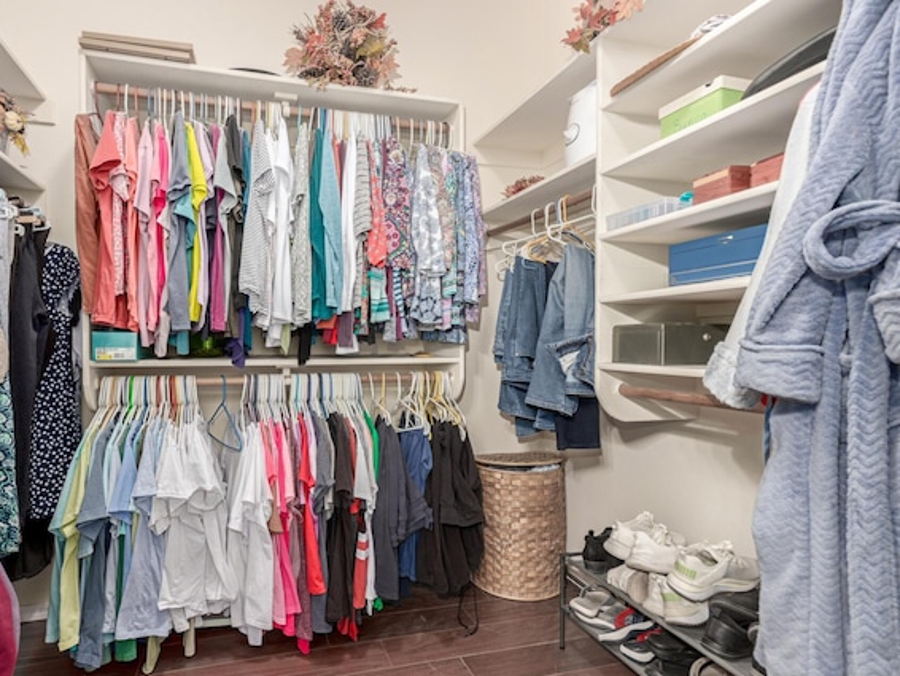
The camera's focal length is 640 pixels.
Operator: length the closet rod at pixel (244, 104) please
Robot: approx. 133 cm
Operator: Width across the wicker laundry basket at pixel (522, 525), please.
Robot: approx. 33 cm
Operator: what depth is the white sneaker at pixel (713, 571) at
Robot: approx. 178 cm
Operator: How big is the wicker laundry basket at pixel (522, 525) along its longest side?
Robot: approx. 61 cm
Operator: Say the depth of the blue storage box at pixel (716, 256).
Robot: approx. 178 cm
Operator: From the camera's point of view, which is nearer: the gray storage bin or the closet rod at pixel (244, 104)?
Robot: the gray storage bin
